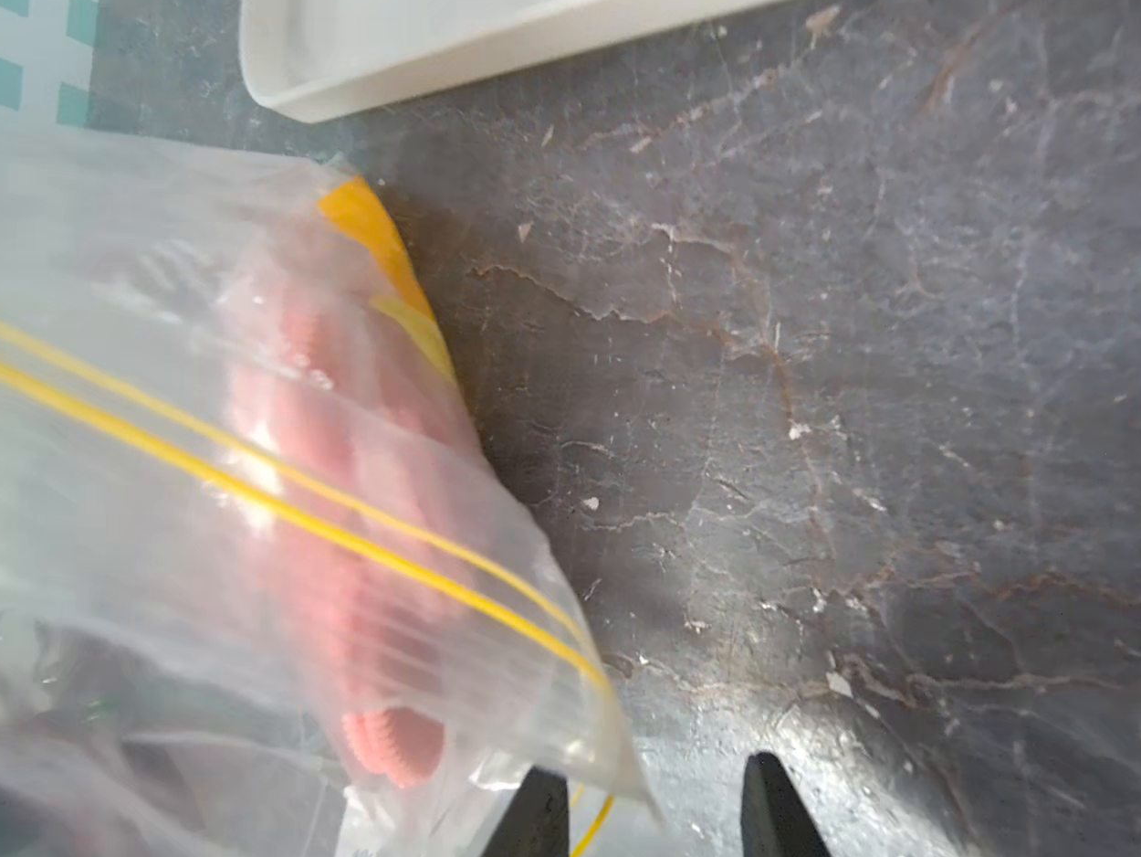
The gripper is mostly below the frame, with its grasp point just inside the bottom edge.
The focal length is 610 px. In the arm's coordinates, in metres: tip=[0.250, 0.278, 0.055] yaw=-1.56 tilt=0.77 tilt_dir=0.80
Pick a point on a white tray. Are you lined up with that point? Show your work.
White tray: pixel (378, 15)
Where the gripper would land if lowered straight down: (769, 722)
Offset right in the picture ~ -0.140 m
Offset up in the picture ~ 0.201 m
Picture right, in the arm's axes = (cos(yaw), sin(yaw)) = (cos(-1.56), sin(-1.56)) = (0.011, -1.000)
Picture up, in the arm's axes = (-sin(yaw), cos(yaw)) = (1.000, 0.011)
Move = offset right * picture right + offset up * picture up = -0.140 * (0.011, -1.000) + 0.201 * (1.000, 0.011) = (0.199, 0.142) m
New position = tip + move = (0.250, 0.278) + (0.199, 0.142) = (0.449, 0.420) m
Length of the move = sqrt(0.199**2 + 0.142**2) = 0.244 m
Lined up (within 0.02 m)? 0.244 >= 0.02, so no
